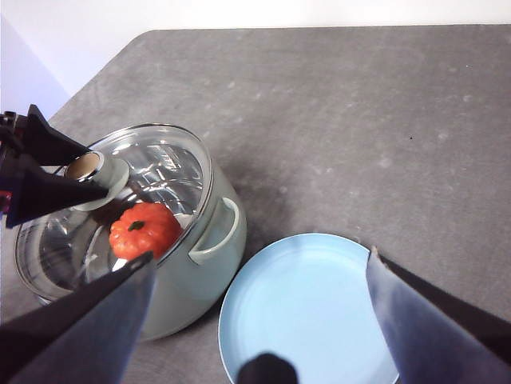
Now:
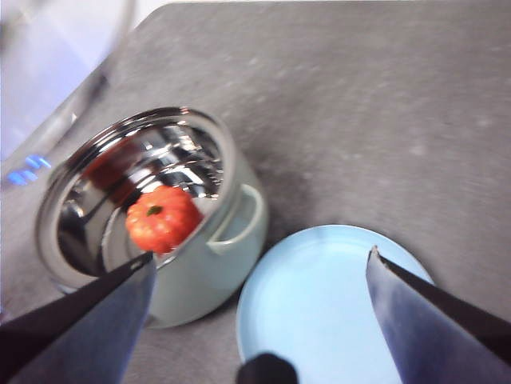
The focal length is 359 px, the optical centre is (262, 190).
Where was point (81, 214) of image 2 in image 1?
[64, 232]
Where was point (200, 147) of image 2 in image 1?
[181, 165]
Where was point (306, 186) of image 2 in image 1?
[282, 199]
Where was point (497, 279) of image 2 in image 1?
[458, 278]
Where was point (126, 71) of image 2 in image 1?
[108, 96]
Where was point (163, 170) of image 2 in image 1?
[145, 189]
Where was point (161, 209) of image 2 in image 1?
[143, 224]
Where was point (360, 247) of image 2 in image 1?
[335, 253]
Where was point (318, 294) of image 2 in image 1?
[295, 300]
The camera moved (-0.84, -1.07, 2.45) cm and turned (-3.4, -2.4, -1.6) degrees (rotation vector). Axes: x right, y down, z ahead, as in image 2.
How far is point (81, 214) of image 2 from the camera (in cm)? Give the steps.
Same point in image 1: (64, 232)
Lens distortion: small
Without the rotation = (64, 232) rotated by (3.4, 2.4, 1.6) degrees = (83, 205)
Shift in y = 205 - 214 = -9 px, too small to triangulate
Depth by eye ≈ 43.7 cm
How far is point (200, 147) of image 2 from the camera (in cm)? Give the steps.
Same point in image 1: (181, 165)
Lens distortion: small
Without the rotation = (181, 165) rotated by (3.4, 2.4, 1.6) degrees = (197, 142)
Shift in y = 142 - 147 = -5 px, too small to triangulate
Depth by eye ≈ 44.7 cm
